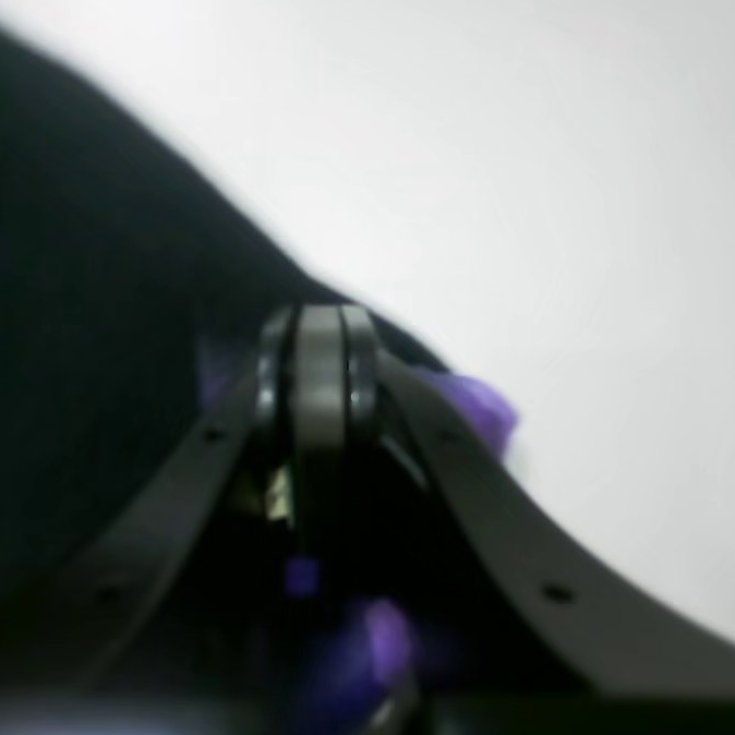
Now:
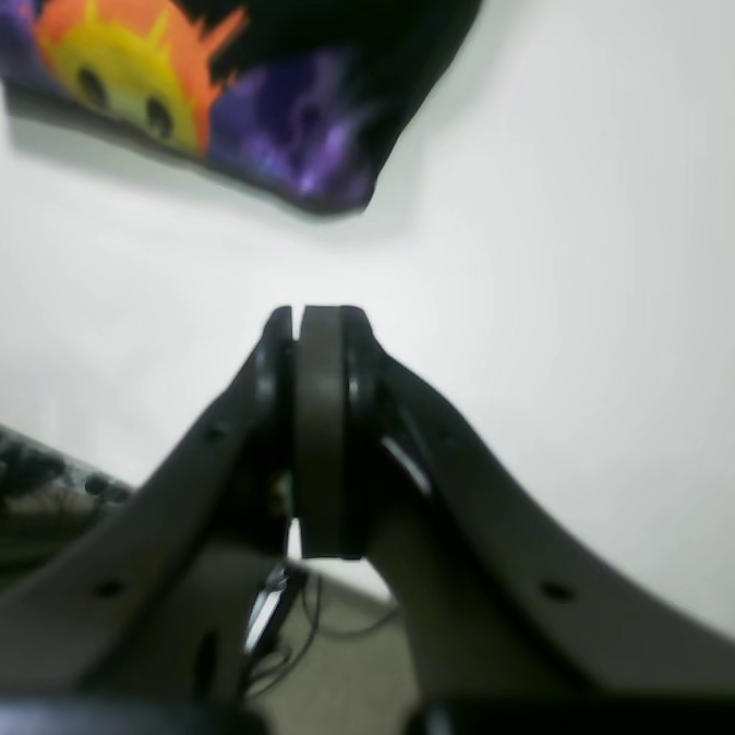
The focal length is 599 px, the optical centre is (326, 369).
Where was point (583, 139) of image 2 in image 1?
out of view
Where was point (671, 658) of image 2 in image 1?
on the gripper
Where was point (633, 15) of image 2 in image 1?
[645, 539]
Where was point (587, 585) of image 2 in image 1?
on the gripper
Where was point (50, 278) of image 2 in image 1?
out of view
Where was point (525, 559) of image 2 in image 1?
on the gripper
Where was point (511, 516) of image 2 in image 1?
on the gripper
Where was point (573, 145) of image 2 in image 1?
out of view
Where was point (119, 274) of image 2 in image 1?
out of view
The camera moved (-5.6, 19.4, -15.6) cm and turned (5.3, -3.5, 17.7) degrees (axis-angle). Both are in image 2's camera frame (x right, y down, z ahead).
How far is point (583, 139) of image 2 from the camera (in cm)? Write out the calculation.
Same point in image 1: out of view, so can't triangulate
Depth by eye ≈ 27.6 cm
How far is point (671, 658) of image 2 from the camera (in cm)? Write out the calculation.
Same point in image 1: it moves with the camera, so can't triangulate
Depth by eye ≈ 4.9 cm
